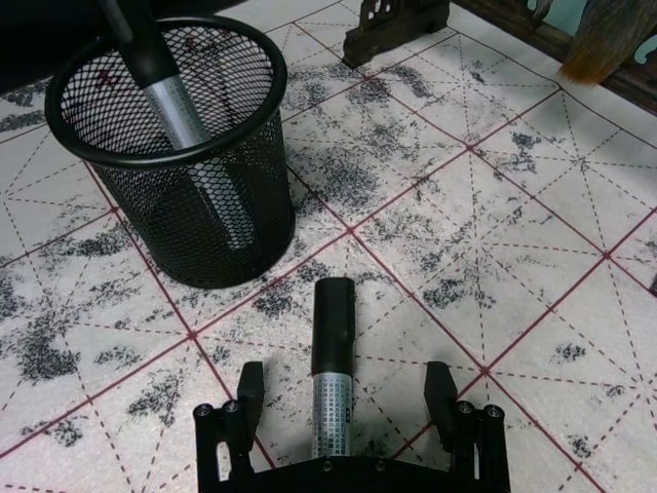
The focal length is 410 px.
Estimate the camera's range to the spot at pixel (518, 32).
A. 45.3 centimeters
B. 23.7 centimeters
B.
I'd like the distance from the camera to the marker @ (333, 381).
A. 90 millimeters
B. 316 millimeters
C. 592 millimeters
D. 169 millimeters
D.
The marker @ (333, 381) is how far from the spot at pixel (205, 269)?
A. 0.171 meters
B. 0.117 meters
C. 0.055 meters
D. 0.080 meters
D.
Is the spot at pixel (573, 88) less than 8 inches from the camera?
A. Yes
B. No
B.
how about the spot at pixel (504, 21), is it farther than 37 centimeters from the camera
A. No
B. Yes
A.
